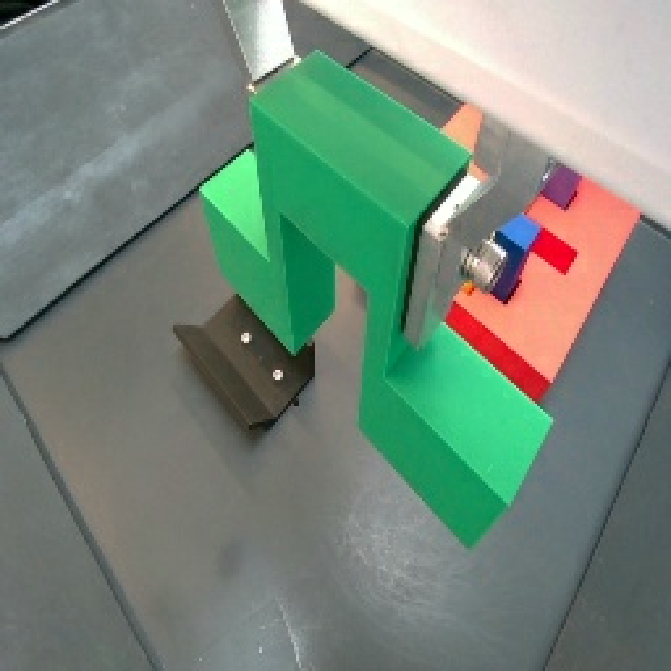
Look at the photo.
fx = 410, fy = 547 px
Say how much deeper the point at (200,528) sits than the point at (475,224).
10.6 in
Please report the distance between the lens and the point at (439,378).
5.8 in
Less than 6 in between the lens and the point at (554,444)?
no
Relative to the point at (321,279), how far back does the point at (300,418) sit?
8.8 in
Taking depth into account, what's the distance between the point at (321,279) and the point at (200,528)?
10.2 in
Can you tell if the point at (397,612) is more than 8.7 in away from the camera?
yes
